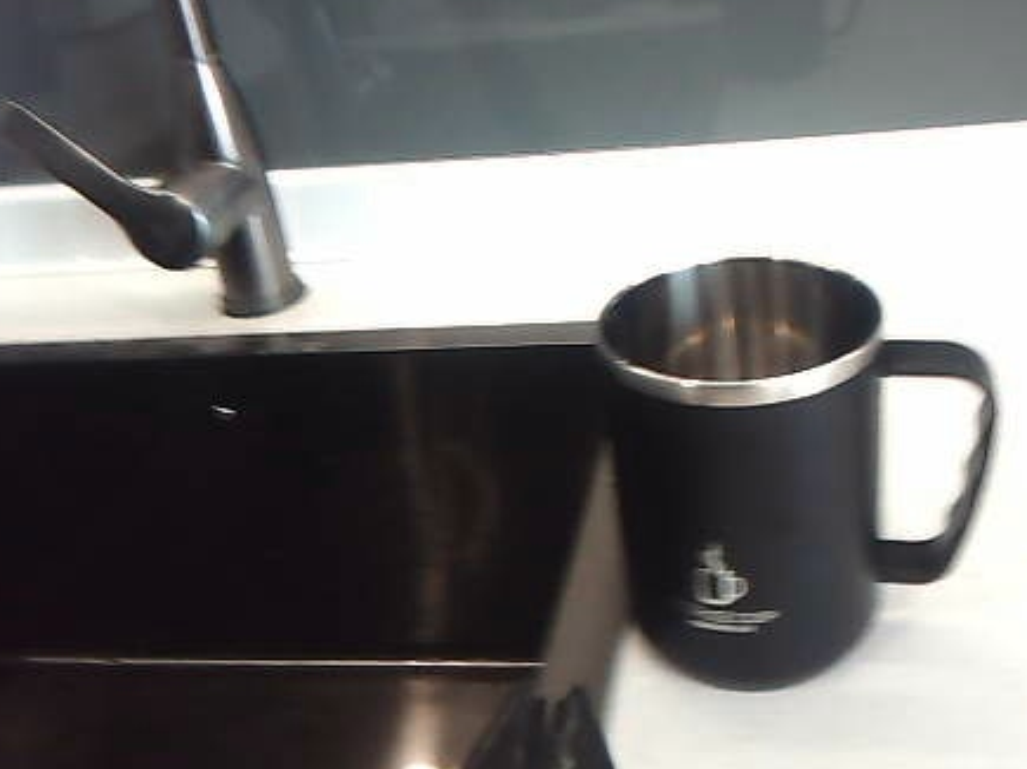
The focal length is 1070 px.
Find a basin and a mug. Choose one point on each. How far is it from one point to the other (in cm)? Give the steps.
Basin: pixel (220, 508), depth: about 58.1 cm
Mug: pixel (751, 475), depth: about 28.2 cm
Offset across the image: about 26.7 cm
Depth offset = 58.1 - 28.2 = 29.9 cm
Total distance = sqrt(offset across the image^2 + depth offset^2) = sqrt(26.7^2 + 29.9^2) = 40.1 cm
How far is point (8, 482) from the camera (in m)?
0.59
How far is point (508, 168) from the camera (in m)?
0.63
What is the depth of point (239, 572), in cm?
59.7
